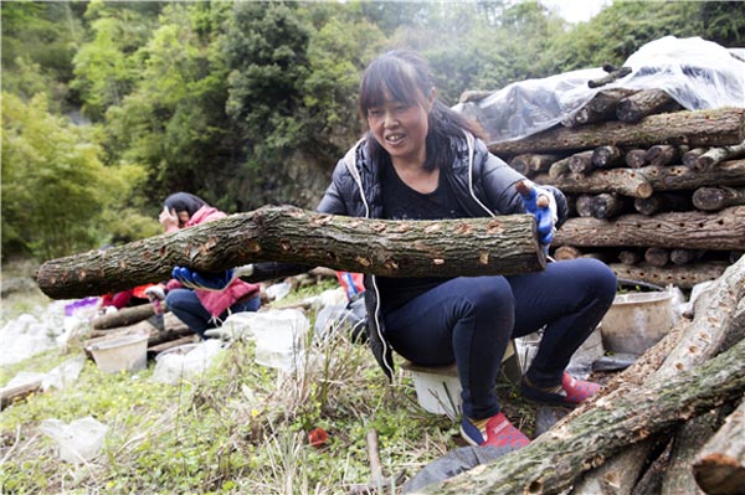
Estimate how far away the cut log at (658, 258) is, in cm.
335.9
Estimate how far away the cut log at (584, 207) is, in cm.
365.7
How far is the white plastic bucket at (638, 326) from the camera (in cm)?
228.3
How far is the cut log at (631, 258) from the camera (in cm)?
355.0
